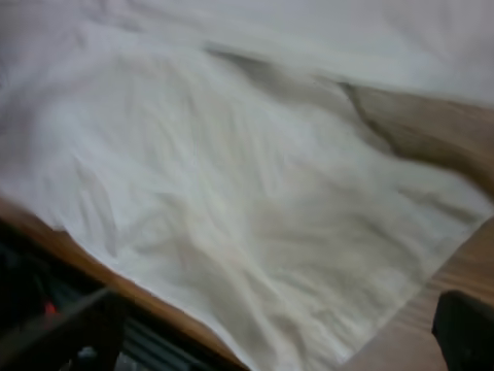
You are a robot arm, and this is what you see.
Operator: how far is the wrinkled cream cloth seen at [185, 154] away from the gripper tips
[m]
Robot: 0.232 m.
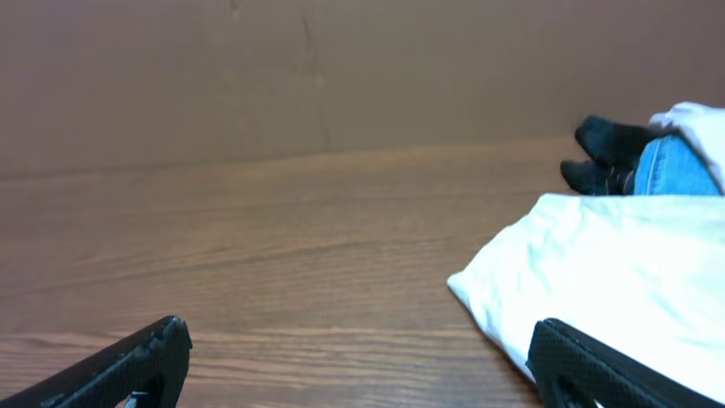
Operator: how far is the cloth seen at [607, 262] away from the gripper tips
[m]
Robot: 0.283 m.
